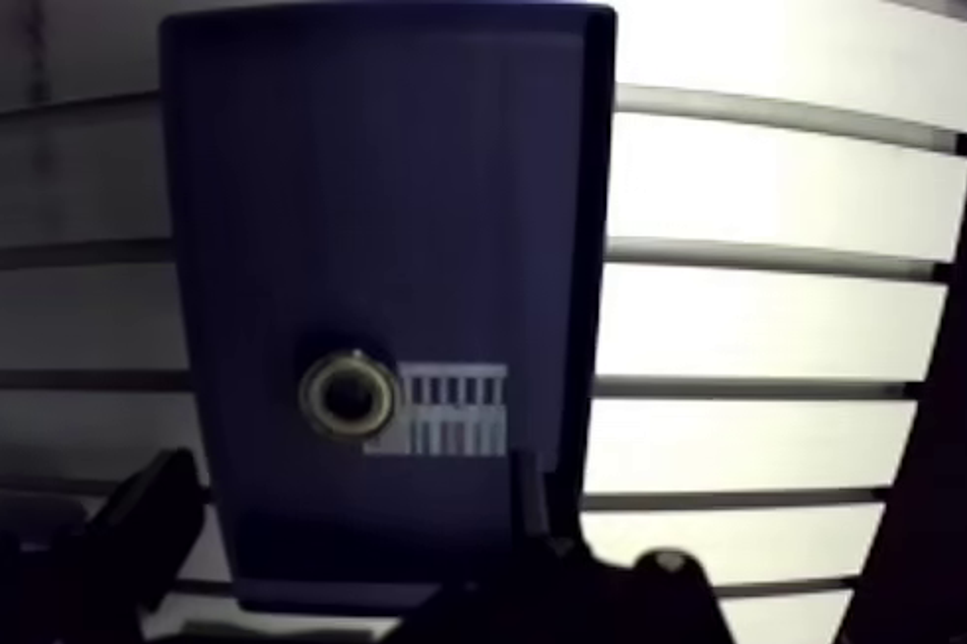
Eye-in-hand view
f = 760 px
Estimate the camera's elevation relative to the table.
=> 23.0 cm
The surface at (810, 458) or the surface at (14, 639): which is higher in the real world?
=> The surface at (14, 639)
